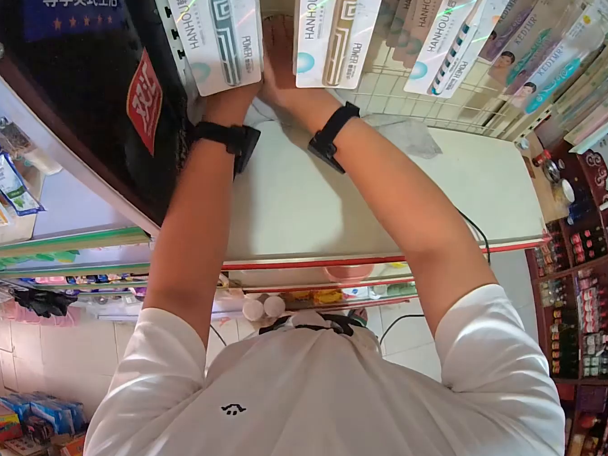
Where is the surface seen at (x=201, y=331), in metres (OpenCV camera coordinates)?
(-0.113, 0.115, 0.277)

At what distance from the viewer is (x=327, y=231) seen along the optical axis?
0.448 meters

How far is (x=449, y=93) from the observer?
10.84 inches

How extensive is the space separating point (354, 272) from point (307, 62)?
0.527 m

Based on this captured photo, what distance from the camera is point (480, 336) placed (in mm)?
201

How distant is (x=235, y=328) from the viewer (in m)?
1.442

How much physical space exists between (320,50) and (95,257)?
0.677 meters

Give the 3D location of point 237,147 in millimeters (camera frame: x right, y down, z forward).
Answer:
(-85, -104, 340)

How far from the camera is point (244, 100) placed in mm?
315

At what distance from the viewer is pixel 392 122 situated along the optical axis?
53.3 cm

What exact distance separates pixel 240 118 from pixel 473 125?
0.656 metres

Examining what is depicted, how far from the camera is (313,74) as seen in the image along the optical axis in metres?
0.254

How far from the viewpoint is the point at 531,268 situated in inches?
63.80

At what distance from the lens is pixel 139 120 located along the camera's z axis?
26.7 cm

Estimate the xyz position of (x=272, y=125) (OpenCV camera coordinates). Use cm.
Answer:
(-6.1, -20.1, 51.6)

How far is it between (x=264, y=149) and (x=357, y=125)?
9.26 inches
